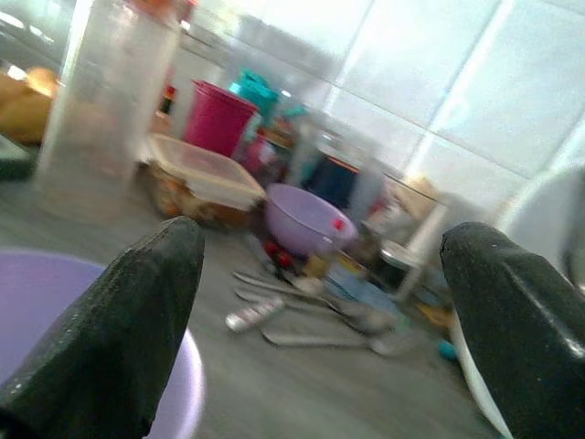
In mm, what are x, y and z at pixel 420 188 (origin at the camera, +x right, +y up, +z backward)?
(199, 38, -568)

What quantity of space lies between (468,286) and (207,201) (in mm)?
354

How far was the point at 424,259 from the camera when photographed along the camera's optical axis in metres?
0.557

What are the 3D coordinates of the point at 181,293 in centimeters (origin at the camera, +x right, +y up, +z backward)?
(-2.4, -1.8, -8.2)

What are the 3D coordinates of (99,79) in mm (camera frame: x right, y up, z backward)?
(-161, 113, -309)

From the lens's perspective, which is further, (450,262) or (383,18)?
(383,18)

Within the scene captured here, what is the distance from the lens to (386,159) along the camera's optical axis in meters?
0.654

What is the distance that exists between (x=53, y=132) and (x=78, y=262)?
0.177 meters

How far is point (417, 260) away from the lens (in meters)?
0.532

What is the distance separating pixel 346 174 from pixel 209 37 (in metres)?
0.399

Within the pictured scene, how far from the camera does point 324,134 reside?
2.157 feet

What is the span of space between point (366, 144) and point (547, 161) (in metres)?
0.287

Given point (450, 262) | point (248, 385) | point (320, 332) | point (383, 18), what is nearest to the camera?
point (450, 262)

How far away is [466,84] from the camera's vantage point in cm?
60.5

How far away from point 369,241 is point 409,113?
0.239 m

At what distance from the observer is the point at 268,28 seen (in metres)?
0.705

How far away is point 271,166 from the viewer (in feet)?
2.098

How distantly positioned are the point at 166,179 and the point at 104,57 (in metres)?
0.148

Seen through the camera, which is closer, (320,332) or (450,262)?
(450,262)

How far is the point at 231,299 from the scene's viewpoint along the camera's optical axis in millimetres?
348

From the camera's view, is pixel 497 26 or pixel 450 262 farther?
pixel 497 26

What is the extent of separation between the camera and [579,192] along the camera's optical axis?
42.3 centimetres

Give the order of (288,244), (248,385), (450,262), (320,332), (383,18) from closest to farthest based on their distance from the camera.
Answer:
(450,262), (248,385), (320,332), (288,244), (383,18)
